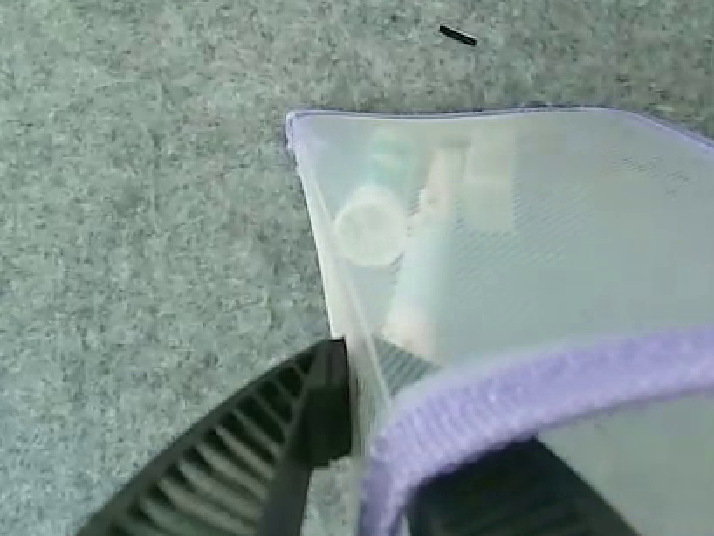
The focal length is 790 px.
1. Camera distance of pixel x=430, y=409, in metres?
0.108 m
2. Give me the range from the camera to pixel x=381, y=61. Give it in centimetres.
29.4 cm
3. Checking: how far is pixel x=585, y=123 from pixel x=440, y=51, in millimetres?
61 mm
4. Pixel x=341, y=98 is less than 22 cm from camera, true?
no
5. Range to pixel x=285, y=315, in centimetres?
28.5 cm
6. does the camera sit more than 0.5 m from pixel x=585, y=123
no
